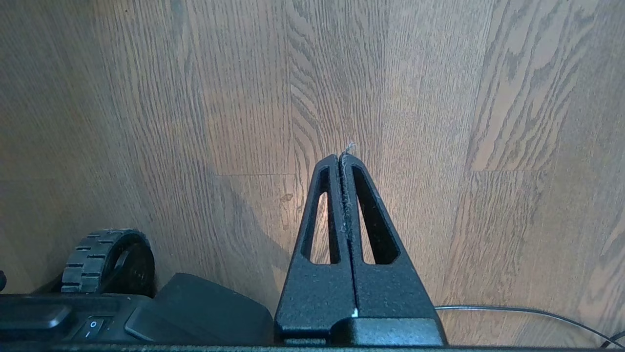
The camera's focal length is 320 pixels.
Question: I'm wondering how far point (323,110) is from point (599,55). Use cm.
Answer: That's roughly 35.2 cm.

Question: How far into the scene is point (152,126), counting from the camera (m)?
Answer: Its depth is about 0.451 m.

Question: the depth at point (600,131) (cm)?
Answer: Looks like 43.1 cm.

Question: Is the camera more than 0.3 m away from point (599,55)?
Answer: yes

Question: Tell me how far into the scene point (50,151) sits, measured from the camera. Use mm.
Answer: Roughly 474 mm from the viewpoint.

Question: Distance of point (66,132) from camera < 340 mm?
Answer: no

